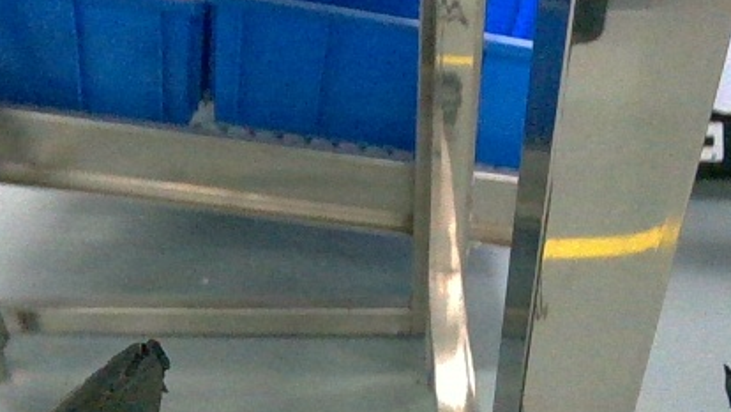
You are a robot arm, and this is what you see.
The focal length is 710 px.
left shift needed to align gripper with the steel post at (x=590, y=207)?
Nope.

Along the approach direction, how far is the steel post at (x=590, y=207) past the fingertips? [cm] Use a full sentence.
The along-axis distance from the fingertips to the steel post at (x=590, y=207) works out to 8.6 cm.

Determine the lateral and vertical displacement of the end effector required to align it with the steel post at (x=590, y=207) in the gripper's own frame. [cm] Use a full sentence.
To center the steel post at (x=590, y=207) on the tool axis, the gripper moves 4.6 cm to the right and 2.4 cm down.

